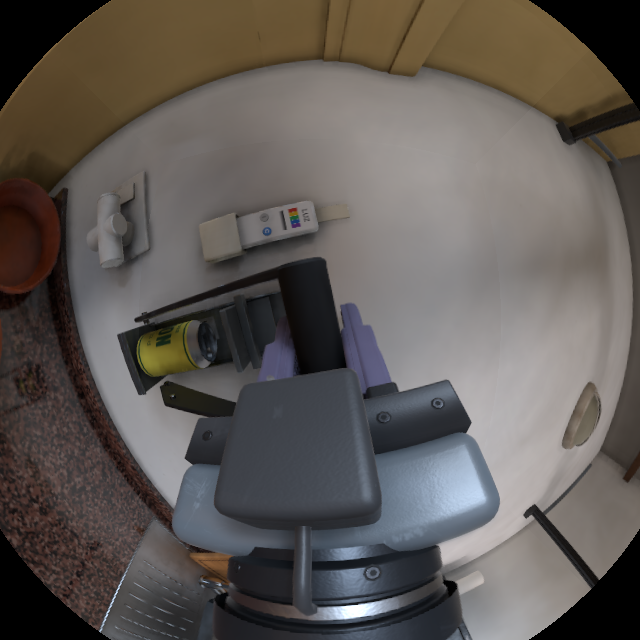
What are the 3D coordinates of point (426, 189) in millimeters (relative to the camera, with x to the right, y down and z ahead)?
(171, -210, 302)

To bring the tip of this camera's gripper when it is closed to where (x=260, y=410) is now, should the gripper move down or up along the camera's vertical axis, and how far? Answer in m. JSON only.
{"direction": "down", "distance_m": 0.016}

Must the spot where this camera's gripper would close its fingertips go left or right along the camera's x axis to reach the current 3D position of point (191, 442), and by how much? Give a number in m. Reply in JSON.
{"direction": "left", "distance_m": 0.047}

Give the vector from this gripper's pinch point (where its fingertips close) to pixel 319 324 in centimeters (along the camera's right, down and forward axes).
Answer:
(-0.1, -0.2, -4.9)

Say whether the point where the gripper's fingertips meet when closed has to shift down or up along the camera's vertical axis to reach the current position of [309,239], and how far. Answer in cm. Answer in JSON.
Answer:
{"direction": "up", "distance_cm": 11.7}

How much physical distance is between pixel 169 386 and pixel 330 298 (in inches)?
12.12

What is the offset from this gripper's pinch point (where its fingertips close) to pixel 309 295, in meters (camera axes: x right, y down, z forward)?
(-0.005, -0.016, -0.052)

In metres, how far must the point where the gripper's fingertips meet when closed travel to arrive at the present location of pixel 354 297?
0.179

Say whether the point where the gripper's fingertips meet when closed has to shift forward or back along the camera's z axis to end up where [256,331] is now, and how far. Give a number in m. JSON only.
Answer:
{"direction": "forward", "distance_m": 0.158}

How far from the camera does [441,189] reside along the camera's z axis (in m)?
0.302

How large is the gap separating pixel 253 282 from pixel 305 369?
0.055 m

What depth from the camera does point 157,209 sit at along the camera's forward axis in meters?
0.282

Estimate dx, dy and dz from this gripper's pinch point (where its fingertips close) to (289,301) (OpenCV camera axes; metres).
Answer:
(-0.015, -0.013, -0.049)

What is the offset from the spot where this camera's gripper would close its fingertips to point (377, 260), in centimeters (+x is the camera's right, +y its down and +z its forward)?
(8.3, -9.1, 16.0)

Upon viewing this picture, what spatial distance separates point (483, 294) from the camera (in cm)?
33.7

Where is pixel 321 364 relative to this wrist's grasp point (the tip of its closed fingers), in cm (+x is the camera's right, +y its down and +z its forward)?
(0.0, 1.7, -4.6)

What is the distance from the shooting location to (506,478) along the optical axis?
0.459 meters

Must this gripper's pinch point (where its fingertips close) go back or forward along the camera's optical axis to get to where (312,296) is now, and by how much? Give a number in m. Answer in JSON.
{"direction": "back", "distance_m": 0.052}

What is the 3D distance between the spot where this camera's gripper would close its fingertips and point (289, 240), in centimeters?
19.3
